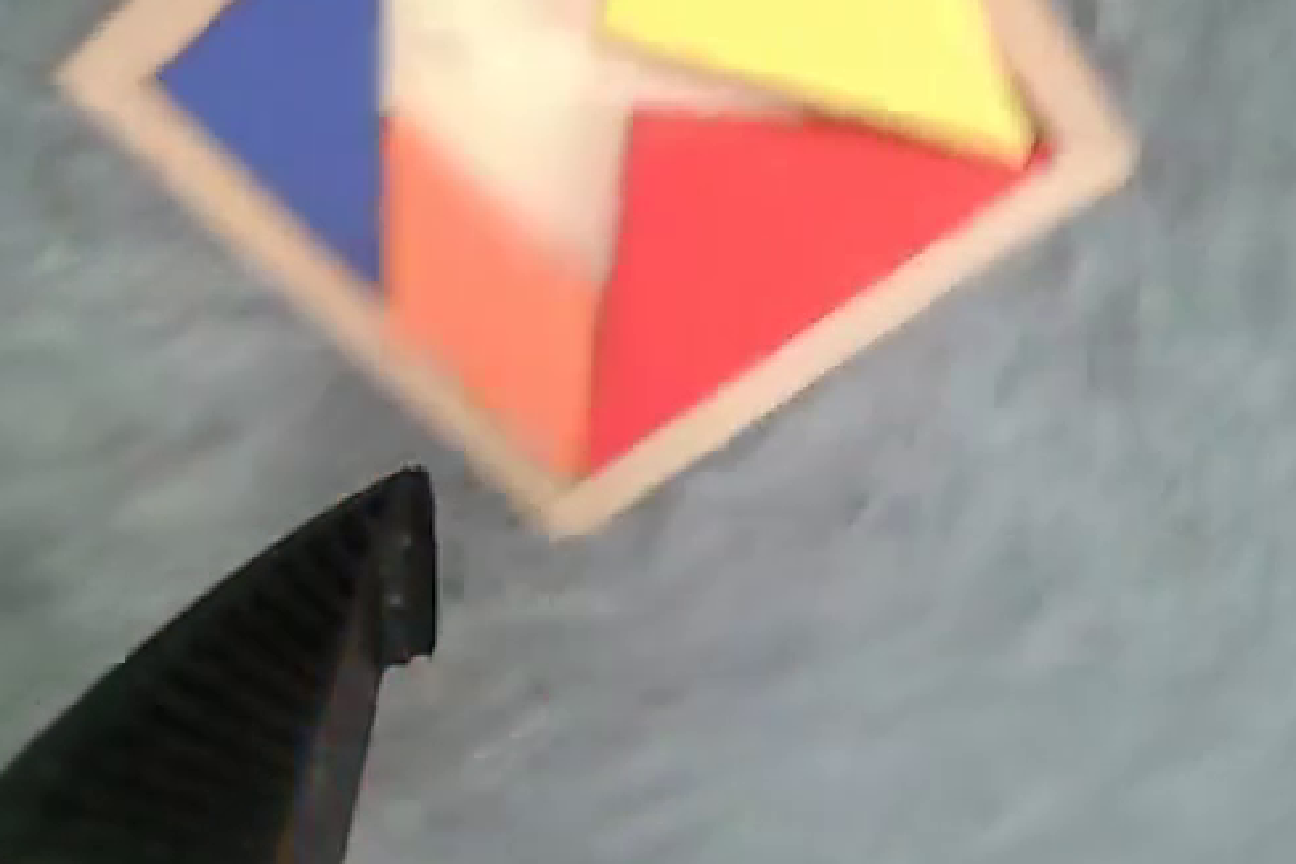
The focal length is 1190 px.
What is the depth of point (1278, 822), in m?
0.322
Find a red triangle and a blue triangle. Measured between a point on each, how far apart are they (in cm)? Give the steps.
Red triangle: at (756, 223), depth: about 20.1 cm
Blue triangle: at (279, 83), depth: about 18.5 cm
Offset in the image plane: about 7.9 cm
Depth offset = 20.1 - 18.5 = 1.6 cm
Distance = sqrt(offset in the image plane^2 + depth offset^2) = sqrt(7.9^2 + 1.6^2) = 8.1 cm
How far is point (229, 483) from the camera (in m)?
0.230
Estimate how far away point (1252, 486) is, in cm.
25.5
